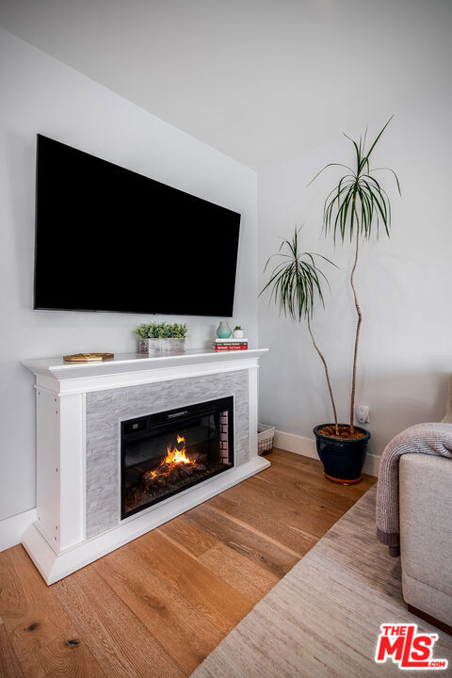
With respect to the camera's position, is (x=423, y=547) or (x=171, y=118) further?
(x=171, y=118)

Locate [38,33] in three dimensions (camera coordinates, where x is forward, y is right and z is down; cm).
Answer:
(158, -91, -149)

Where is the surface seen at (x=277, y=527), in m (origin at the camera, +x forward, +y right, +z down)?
(1.68, 0.27, 0.98)

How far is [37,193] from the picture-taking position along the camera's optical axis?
153 centimetres

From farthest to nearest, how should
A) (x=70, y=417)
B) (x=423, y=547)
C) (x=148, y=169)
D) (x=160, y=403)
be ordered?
(x=148, y=169)
(x=160, y=403)
(x=70, y=417)
(x=423, y=547)

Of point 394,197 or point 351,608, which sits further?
point 394,197

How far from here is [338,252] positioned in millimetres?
2477

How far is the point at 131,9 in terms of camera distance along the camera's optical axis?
4.82 ft

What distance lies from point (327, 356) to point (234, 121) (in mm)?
1843

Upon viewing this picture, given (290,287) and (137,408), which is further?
(290,287)

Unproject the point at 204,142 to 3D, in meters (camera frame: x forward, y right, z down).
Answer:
(2.53, -0.17, -1.53)

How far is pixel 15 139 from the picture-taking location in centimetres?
158

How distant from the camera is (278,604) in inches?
47.4

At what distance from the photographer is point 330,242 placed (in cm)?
252

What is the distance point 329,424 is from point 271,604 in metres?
1.43

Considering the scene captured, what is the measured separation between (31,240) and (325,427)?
86.5 inches

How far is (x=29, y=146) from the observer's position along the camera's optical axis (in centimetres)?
162

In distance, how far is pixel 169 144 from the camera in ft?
7.53

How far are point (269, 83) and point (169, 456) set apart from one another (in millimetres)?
2306

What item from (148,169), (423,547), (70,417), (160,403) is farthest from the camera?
(148,169)

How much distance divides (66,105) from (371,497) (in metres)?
2.85

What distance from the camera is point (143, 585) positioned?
1.31 m

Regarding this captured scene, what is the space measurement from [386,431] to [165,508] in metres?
1.55
